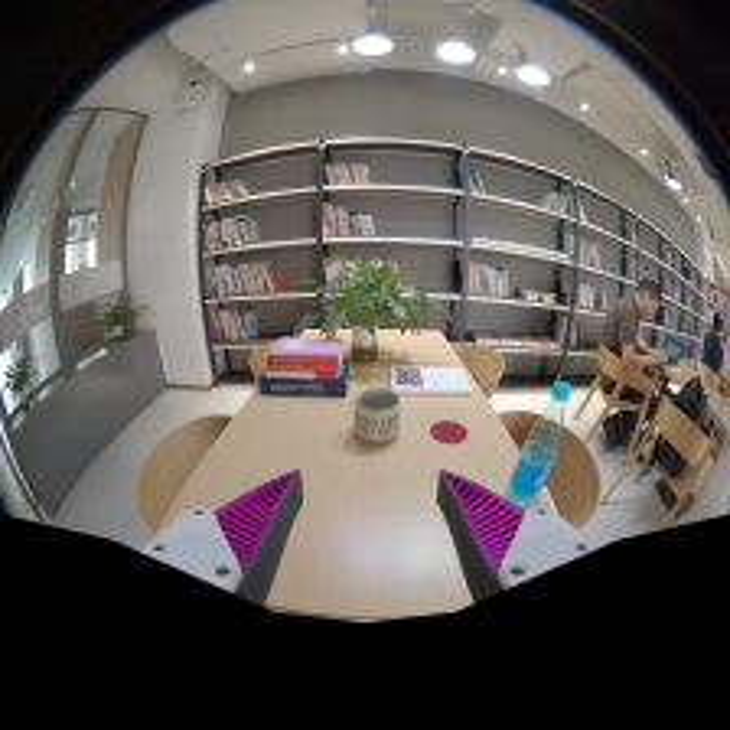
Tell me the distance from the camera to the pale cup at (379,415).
Close to 55.7 cm.
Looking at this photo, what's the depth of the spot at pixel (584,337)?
241.3 cm.
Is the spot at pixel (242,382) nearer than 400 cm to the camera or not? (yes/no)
yes
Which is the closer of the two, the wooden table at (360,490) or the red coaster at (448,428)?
The wooden table, it seems.
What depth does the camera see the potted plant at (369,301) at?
Somewhere near 83.2 cm.
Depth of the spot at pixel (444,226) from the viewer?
Depth: 211.4 cm.
